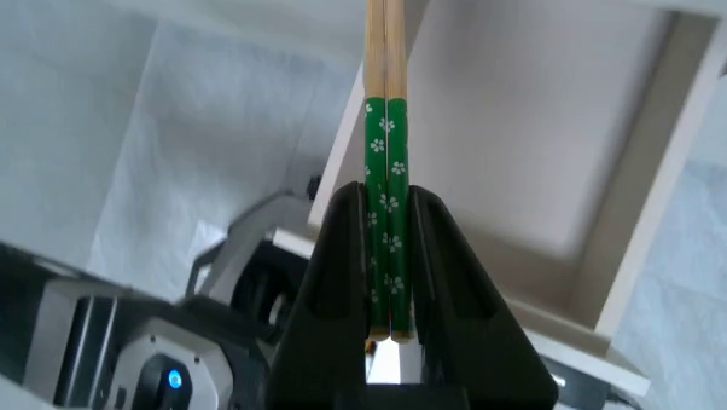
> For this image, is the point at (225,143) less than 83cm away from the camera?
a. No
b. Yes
a.
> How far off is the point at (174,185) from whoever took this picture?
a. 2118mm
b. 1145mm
b.
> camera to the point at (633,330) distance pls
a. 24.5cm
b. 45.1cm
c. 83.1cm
c.
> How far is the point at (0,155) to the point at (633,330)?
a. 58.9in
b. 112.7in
a.
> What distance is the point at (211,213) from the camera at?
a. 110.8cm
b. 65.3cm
a.
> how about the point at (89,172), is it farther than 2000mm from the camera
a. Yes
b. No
b.
